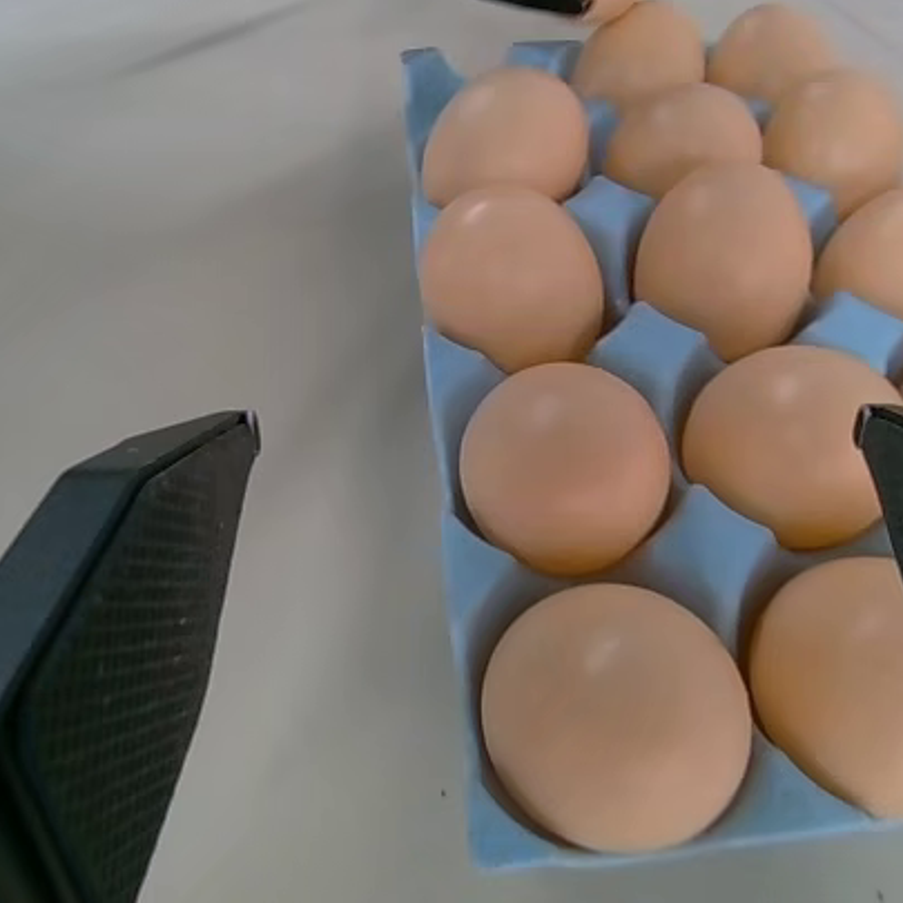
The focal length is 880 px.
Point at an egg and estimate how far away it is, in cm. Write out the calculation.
Position in the image: (616, 719)
Opposite edges: (482, 719), (750, 719)
Apparent size = 750 − 482 = 268 px
True size ≈ 4.0 cm
Distance from the camera = focal length × true size ÷ apparent size = 880 × 4.0 ÷ 268 = 13.1 cm
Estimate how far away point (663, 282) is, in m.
0.197
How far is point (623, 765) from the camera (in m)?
0.123
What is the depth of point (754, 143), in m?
0.222
